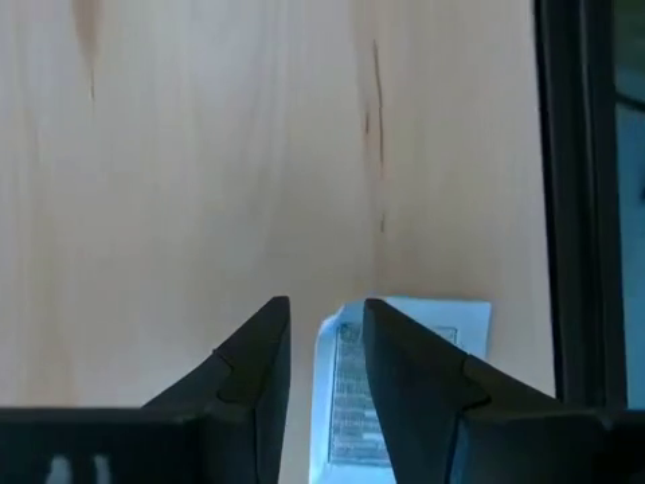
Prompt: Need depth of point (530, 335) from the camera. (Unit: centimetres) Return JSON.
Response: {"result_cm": 13}

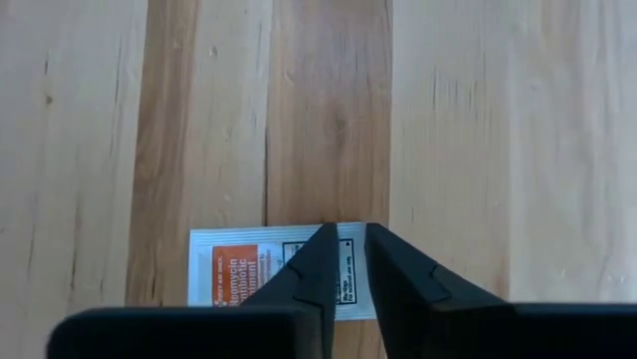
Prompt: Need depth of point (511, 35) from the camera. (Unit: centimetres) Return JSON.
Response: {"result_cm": 10}

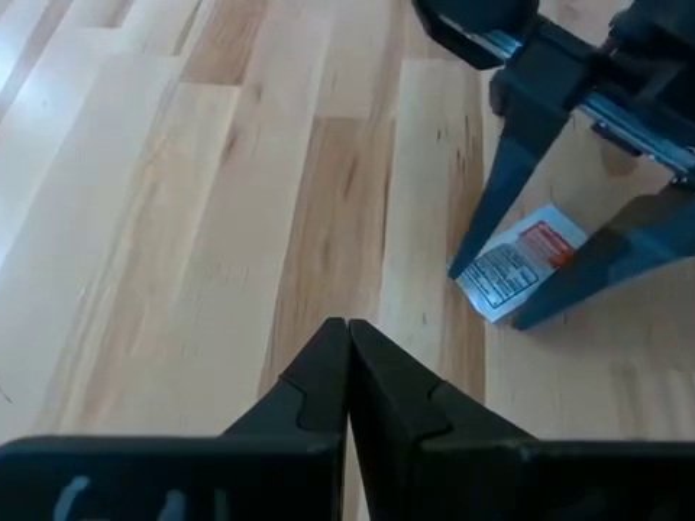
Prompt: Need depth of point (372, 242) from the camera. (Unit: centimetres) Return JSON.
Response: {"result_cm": 22}

